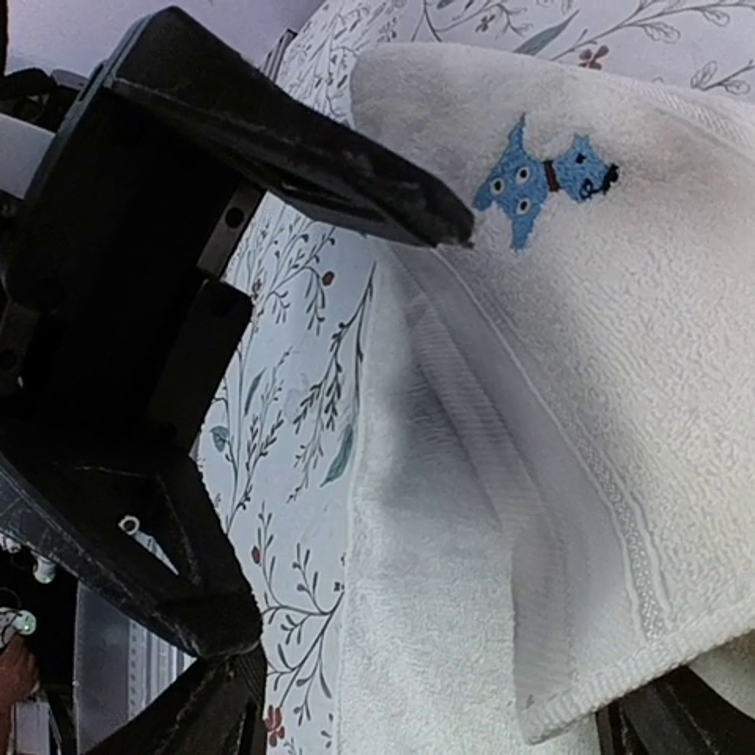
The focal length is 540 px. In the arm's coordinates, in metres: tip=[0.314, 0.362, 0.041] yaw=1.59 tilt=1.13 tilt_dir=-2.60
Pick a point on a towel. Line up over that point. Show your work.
Towel: pixel (675, 362)
Going straight down, the gripper lands at: (534, 638)
Gap right in the image: about 0.051 m
Gap up in the image: about 0.046 m
Image right, in the arm's axes = (cos(yaw), sin(yaw)) = (cos(1.59), sin(1.59)) = (-0.019, 1.000)
Image up, in the arm's axes = (-sin(yaw), cos(yaw)) = (-1.000, -0.019)
Move = gap right * image right + gap up * image up = 0.051 * (-0.019, 1.000) + 0.046 * (-1.000, -0.019) = (-0.047, 0.050) m
New position = tip + move = (0.314, 0.362) + (-0.047, 0.050) = (0.267, 0.412) m
Distance to move = sqrt((-0.047)^2 + 0.050^2) = 0.069 m
Lined up before the move (within 0.02 m)? 0.069 >= 0.02, so no
